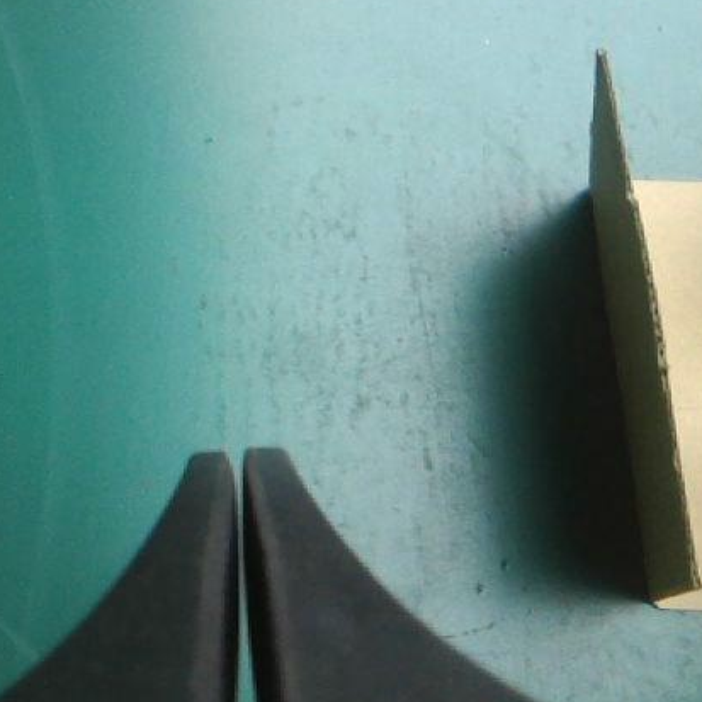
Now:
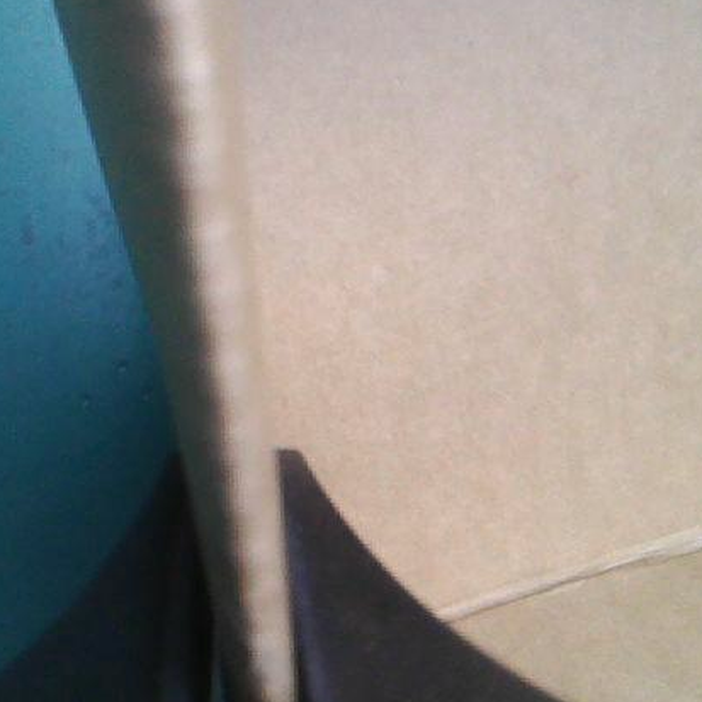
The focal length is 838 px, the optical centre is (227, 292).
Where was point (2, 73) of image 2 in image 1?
[428, 349]
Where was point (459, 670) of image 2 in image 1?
on the gripper
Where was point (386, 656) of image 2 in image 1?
on the gripper
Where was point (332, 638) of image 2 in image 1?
on the gripper
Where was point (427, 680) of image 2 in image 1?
on the gripper
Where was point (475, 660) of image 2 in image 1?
on the gripper
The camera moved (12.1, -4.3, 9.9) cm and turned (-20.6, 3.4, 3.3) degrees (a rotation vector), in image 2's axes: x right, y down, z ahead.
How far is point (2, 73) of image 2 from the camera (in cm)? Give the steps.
Same point in image 1: (428, 349)
Lens distortion: small
Without the rotation = (428, 349) rotated by (20.6, -3.4, -3.3) degrees = (377, 31)
Shift in x = 377 - 2 = 375 px
Pixels from centre = 377 - 227 = 150 px
Depth = (focal length × move right - pixels from centre × move ahead) / shift = (838 × 12.1 - 150 × 9.9) / 375 = (10139.8 - 1485) / 375 = 8654.8 / 375 = 23.1 cm
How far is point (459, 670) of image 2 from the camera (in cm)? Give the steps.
Same point in image 1: it moves with the camera, so can't triangulate
Depth by eye ≈ 6.7 cm
